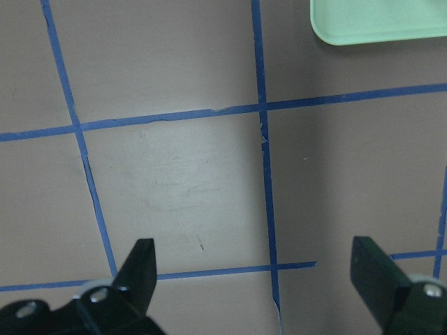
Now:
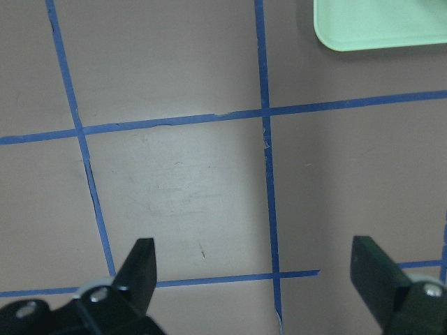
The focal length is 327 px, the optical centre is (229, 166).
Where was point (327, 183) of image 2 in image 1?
[323, 176]
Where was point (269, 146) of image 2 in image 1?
[266, 141]
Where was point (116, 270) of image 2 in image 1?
[116, 265]
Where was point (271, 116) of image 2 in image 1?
[267, 111]
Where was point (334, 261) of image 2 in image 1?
[331, 253]
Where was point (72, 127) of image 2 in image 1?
[70, 123]
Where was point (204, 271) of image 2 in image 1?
[203, 264]
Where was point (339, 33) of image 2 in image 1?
[336, 27]
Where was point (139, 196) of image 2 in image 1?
[137, 191]
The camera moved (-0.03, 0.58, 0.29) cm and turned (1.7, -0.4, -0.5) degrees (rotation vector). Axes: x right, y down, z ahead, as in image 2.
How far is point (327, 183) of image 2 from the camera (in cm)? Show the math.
Match in image 1: (323, 176)
Lens distortion: small
Without the rotation = (323, 176) rotated by (-1.7, 0.4, 0.5) degrees = (325, 187)
Parallax in y = 187 − 183 = 4 px, too small to triangulate
Depth ≈ 42.7 cm
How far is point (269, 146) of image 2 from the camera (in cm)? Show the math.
Match in image 1: (266, 141)
Lens distortion: small
Without the rotation = (266, 141) rotated by (-1.7, 0.4, 0.5) degrees = (268, 151)
Parallax in y = 151 − 146 = 5 px, too small to triangulate
Depth ≈ 41.4 cm
